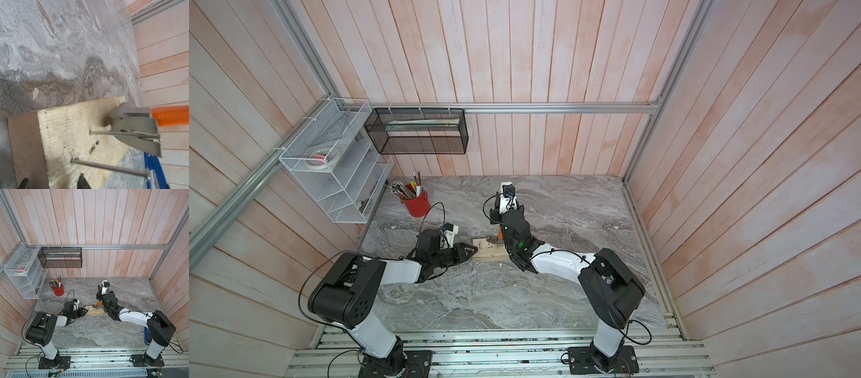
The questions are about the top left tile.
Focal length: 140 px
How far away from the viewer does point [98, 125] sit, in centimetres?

14.8 cm

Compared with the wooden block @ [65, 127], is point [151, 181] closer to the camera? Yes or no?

No

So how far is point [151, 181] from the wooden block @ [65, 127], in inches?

19.1 in

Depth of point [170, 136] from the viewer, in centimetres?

69.4 cm

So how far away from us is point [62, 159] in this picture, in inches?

3.6 in

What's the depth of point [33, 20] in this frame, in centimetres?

14.1 cm

